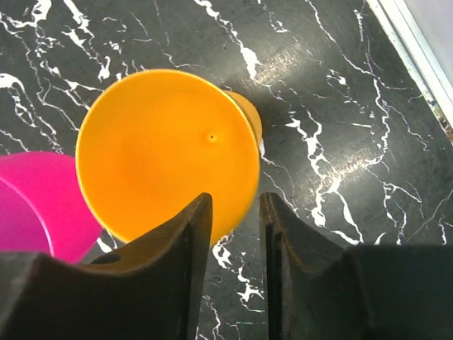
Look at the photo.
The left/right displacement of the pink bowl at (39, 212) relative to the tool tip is 9.4 cm to the left.
